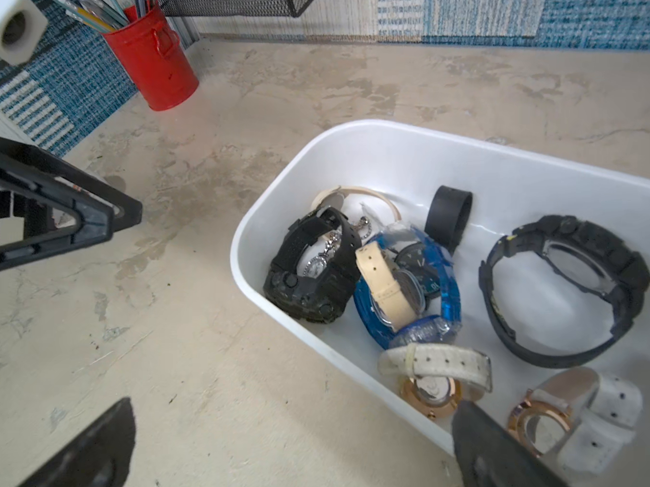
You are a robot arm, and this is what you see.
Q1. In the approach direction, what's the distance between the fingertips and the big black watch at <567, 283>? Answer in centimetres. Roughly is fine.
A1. 12 centimetres

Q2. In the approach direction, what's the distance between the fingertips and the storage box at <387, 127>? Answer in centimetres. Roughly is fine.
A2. 20 centimetres

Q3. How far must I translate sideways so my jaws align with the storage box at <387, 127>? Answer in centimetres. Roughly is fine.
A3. Right 7 centimetres

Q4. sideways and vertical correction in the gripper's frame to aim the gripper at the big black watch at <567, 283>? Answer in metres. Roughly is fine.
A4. Right 0.18 metres; down 0.03 metres

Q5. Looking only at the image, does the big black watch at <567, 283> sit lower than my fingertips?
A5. No

